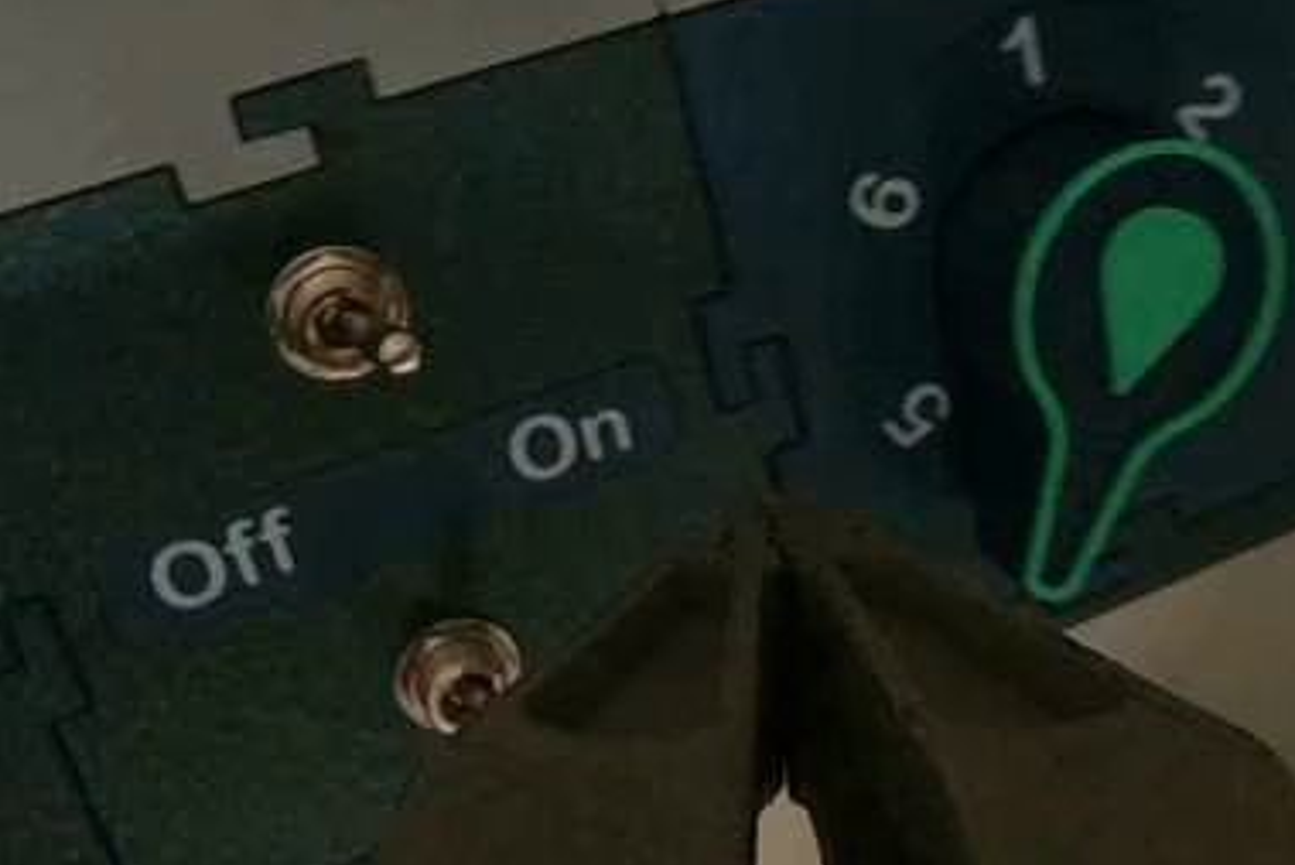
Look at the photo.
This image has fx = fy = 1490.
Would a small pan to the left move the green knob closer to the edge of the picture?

yes

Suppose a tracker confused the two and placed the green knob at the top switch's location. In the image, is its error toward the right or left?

left

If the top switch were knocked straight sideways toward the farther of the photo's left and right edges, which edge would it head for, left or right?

right

